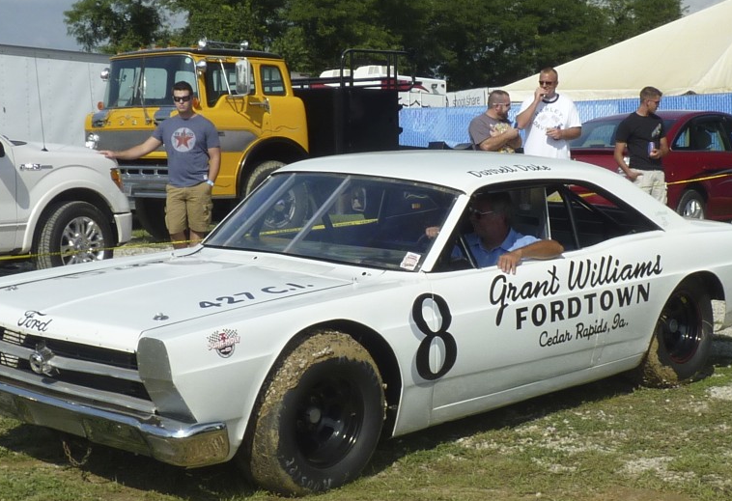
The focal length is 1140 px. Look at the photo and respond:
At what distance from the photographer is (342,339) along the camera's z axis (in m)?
4.67

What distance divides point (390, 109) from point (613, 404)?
1030 centimetres

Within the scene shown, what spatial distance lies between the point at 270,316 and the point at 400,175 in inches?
58.9

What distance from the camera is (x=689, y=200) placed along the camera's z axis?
13.5 m

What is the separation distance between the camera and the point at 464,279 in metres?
5.24

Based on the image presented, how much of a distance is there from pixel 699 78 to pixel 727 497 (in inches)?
849

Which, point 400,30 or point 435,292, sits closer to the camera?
point 435,292

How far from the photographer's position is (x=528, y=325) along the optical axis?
5.49 metres

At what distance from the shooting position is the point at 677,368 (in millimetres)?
6548

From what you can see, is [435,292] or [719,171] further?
[719,171]

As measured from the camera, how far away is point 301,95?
15651 millimetres

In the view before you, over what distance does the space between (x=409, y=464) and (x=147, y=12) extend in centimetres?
5443

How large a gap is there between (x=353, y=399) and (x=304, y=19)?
52359mm

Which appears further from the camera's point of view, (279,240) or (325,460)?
(279,240)

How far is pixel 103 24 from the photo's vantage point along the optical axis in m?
57.2

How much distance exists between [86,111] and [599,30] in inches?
2487

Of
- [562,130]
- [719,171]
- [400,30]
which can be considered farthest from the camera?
[400,30]

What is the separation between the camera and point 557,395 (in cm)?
652

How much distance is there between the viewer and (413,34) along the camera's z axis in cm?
6589

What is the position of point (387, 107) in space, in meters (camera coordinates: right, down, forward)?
(0.31, -2.03, 16.10)

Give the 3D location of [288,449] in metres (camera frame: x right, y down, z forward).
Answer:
(-0.31, 0.79, 4.50)

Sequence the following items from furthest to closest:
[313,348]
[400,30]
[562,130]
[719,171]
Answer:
[400,30], [719,171], [562,130], [313,348]

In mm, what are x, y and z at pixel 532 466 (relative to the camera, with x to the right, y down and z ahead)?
(747, 971, 5128)
